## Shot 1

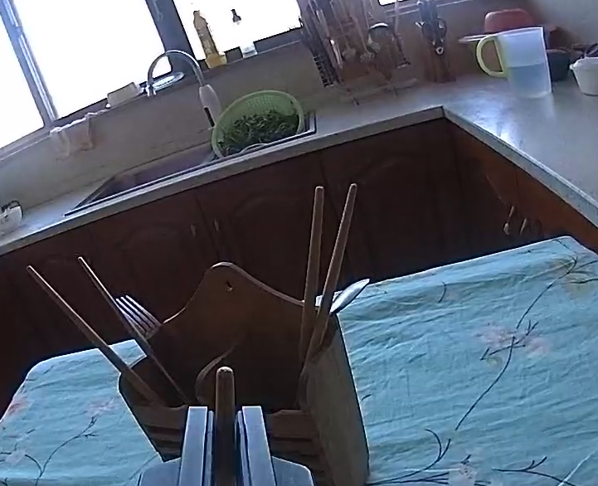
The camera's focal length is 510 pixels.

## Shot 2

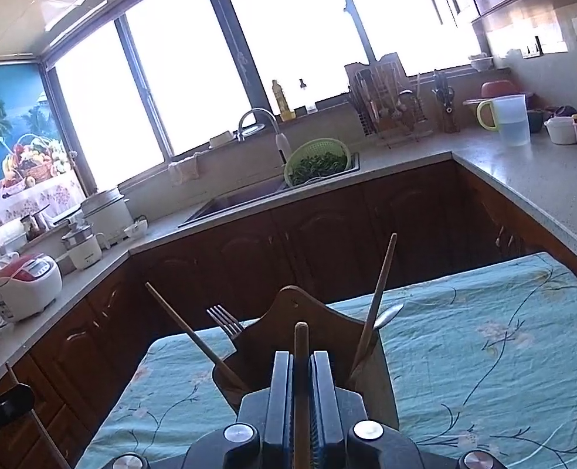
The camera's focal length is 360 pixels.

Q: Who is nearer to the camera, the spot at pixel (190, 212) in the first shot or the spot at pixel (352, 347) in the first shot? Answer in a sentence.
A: Looking at the spot at pixel (190, 212) in the first shot and the spot at pixel (352, 347) in the first shot, what sits nearer the lens is the spot at pixel (352, 347) in the first shot.
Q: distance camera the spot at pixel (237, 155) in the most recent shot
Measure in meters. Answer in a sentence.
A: The distance between the lens and the spot at pixel (237, 155) in the most recent shot is 1.87 m.
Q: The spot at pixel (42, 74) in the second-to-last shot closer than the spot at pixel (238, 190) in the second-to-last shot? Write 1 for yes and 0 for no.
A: 0
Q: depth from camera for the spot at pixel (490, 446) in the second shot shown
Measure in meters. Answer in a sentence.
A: From where the picture was taken, the spot at pixel (490, 446) in the second shot shown is about 0.26 m away.
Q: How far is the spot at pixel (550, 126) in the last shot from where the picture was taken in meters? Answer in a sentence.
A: In camera coordinates, the spot at pixel (550, 126) in the last shot has a depth of 0.87 m.
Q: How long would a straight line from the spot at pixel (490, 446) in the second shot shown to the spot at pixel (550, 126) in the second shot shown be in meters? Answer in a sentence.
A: A string stretched from the spot at pixel (490, 446) in the second shot shown to the spot at pixel (550, 126) in the second shot shown would measure 1.02 m.
